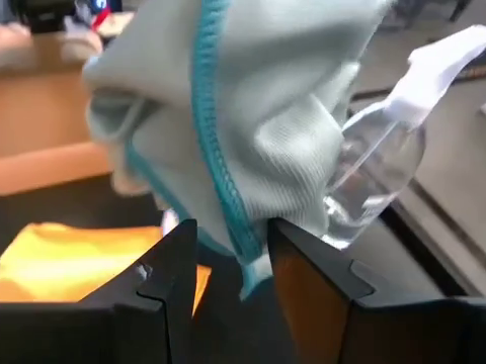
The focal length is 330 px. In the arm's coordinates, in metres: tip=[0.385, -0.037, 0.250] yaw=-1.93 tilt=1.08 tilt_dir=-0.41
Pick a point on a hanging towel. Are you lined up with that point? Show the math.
Hanging towel: at (232, 111)
Spot straight below the gripper: (242, 237)
Error right in the picture ≈ -0.006 m
Error up in the picture ≈ 0.025 m
Picture right, in the arm's axes = (cos(yaw), sin(yaw)) = (cos(-1.93), sin(-1.93)) = (-0.352, -0.936)
Picture up, in the arm's axes = (-sin(yaw), cos(yaw)) = (0.936, -0.352)
Move = error right · picture right + error up · picture up = -0.006 · (-0.352, -0.936) + 0.025 · (0.936, -0.352) = (0.026, -0.003) m
New position = tip + move = (0.385, -0.037) + (0.026, -0.003) = (0.411, -0.040) m
Distance to move = √(0.026² + (-0.003)²) = 0.026 m
Lined up (within 0.02 m)? 0.026 ≥ 0.02, so no
